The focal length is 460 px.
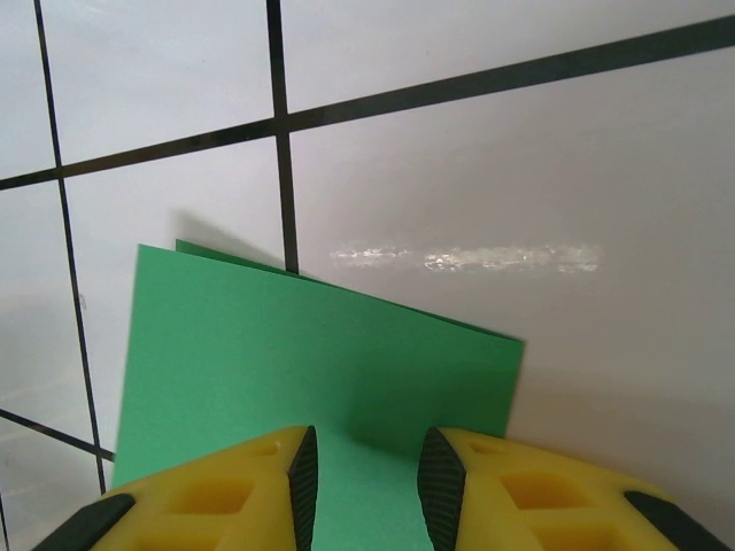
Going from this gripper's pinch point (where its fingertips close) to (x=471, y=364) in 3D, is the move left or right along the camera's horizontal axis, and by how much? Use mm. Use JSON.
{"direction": "right", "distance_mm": 17}

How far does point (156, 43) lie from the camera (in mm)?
119

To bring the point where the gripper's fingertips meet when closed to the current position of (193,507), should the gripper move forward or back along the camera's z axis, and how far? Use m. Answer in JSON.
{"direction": "back", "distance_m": 0.024}

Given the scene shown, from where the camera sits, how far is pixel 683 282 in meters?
0.07

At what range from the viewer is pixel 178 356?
0.13 metres

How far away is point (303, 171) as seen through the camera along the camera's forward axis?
0.10 m

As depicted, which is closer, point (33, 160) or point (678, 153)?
point (678, 153)

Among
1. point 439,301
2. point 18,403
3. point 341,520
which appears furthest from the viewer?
point 18,403

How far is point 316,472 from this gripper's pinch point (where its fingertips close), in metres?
0.02

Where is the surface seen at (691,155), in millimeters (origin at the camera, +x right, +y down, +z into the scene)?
(46, -18, 64)

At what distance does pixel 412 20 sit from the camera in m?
0.08

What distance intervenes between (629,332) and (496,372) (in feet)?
0.07

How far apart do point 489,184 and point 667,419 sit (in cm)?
4.7

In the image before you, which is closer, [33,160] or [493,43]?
[493,43]

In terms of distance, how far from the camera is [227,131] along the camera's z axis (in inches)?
4.31

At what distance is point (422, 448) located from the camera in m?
0.09

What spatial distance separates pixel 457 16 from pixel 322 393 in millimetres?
81

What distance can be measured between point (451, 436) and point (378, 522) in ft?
0.12

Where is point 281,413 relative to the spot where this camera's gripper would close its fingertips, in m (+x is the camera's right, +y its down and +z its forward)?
(-0.023, -0.001, 0.019)

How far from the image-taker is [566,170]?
0.237ft

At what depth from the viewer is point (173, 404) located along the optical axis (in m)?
0.14

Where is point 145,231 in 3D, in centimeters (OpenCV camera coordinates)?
(-6.5, -1.4, 13.2)

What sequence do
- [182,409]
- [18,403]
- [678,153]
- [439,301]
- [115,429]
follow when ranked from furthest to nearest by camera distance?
[18,403]
[115,429]
[182,409]
[439,301]
[678,153]

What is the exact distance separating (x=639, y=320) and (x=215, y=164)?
0.321ft

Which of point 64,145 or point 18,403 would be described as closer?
point 64,145

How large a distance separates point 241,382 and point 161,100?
0.08 meters

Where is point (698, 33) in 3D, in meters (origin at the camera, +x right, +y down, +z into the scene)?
(0.045, -0.034, 0.062)
